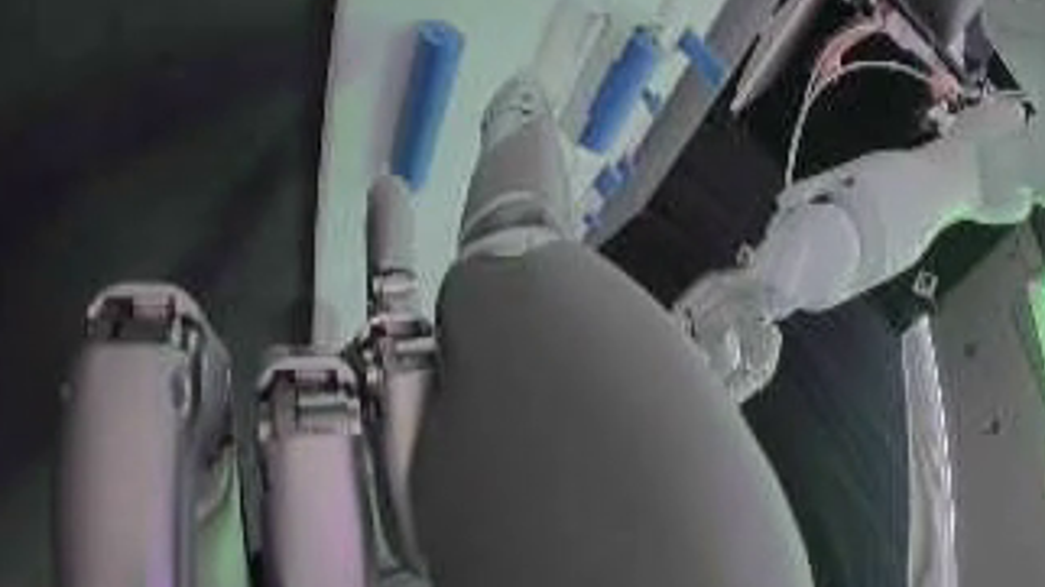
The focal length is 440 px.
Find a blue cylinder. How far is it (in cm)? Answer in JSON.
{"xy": [627, 76], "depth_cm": 21.0}
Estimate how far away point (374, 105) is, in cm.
13.5
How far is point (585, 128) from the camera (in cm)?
24.0
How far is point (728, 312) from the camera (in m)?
0.41
